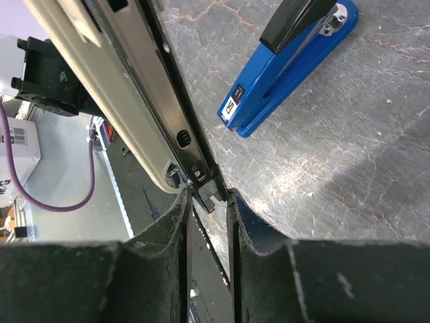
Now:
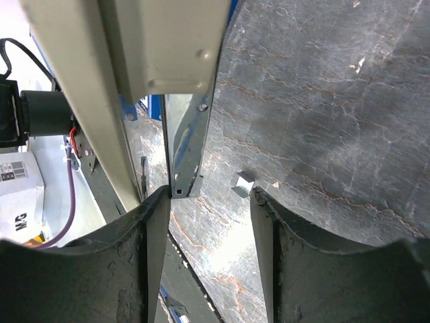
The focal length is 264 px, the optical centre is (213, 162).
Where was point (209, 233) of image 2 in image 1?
hidden
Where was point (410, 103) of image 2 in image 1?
[406, 163]
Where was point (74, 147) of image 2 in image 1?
[109, 131]
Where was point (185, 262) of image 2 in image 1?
[208, 244]
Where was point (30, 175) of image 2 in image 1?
[30, 145]
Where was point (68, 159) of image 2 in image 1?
[91, 139]
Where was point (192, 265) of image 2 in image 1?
[215, 247]
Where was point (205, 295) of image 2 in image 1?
[222, 272]
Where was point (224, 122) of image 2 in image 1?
[278, 146]
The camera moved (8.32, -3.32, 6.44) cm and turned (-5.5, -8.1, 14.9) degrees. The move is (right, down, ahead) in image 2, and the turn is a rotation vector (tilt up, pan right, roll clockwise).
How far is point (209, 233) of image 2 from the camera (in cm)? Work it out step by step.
In image 1: hidden, so can't triangulate
Depth by eye ≈ 20.9 cm
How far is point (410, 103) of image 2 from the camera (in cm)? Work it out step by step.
In image 1: (406, 163)
Lens distortion: small
Without the rotation = (406, 163) rotated by (5.5, 8.1, -14.9) degrees = (463, 74)
Disparity in x = 463 - 410 = 53 px
Pixels from centre = 463 - 213 = 250 px
Depth = (focal length * move right - pixels from centre * move ahead) / disparity = (264 * 8.32 - 250 * 6.44) / 53 = (2196.48 - 1610) / 53 = 586.48 / 53 = 11.1 cm
